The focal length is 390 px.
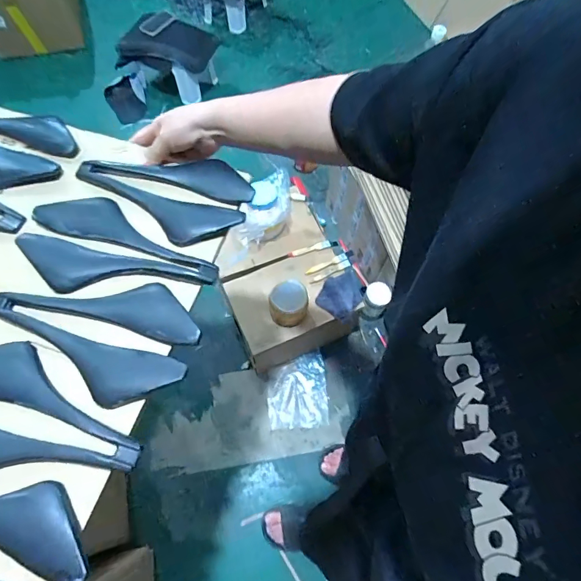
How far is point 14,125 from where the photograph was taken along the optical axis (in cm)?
53.0

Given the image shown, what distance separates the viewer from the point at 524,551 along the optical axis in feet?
0.56

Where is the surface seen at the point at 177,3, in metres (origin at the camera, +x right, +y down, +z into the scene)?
(-0.636, -1.622, 2.193)

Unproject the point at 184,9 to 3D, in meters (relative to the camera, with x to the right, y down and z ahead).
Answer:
(-0.569, -1.502, 2.075)

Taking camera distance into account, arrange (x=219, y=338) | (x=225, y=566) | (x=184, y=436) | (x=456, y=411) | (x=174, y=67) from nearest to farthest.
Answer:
(x=456, y=411)
(x=225, y=566)
(x=184, y=436)
(x=219, y=338)
(x=174, y=67)

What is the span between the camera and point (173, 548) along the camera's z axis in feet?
3.39

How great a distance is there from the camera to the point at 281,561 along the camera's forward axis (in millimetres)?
1044

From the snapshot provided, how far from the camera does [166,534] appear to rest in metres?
1.04

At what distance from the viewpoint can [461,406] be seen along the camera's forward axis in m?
0.22

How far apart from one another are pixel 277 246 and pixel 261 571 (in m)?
0.90

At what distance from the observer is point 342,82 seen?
0.39 m

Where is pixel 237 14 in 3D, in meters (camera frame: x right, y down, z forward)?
(-0.281, -1.453, 2.043)

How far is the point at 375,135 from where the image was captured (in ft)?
1.14

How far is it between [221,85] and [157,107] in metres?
0.36

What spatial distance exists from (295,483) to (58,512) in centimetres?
89.6

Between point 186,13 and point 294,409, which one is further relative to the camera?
point 186,13

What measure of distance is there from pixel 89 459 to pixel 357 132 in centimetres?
38.6

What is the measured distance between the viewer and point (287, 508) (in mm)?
1049

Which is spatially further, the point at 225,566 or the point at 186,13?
the point at 186,13

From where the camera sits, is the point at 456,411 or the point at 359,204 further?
the point at 359,204

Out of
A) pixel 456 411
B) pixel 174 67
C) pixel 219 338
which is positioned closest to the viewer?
pixel 456 411

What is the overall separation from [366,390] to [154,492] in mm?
686

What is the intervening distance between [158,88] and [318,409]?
5.433 feet
